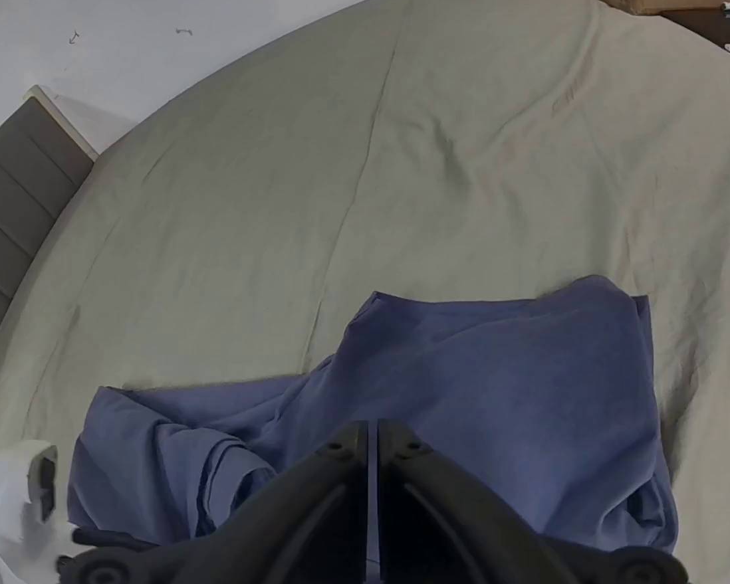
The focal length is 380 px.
So how far away from us is the point at (x=542, y=416) in this picture?
0.151 metres
What depth would a depth sensor at the camera report for the point at (x=335, y=264)?
0.296 metres
Which one is more in the foreground, the point at (x=123, y=58) or the point at (x=380, y=206)?
The point at (x=380, y=206)
distance camera the point at (x=270, y=256)
0.334 metres
